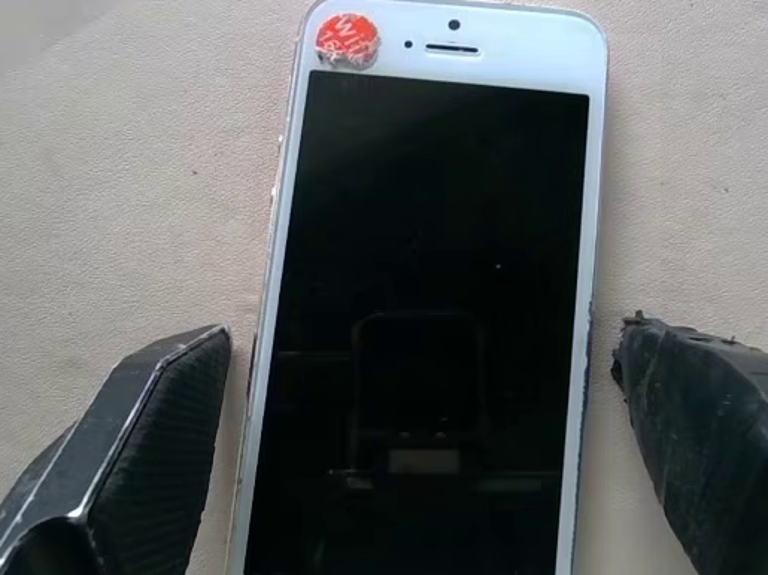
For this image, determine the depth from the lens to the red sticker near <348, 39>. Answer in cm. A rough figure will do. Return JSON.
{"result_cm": 10}
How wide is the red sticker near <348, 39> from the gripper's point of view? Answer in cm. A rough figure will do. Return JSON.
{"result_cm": 1}
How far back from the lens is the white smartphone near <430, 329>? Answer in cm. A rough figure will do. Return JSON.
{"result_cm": 10}
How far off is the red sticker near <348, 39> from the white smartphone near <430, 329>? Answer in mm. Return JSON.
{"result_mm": 54}
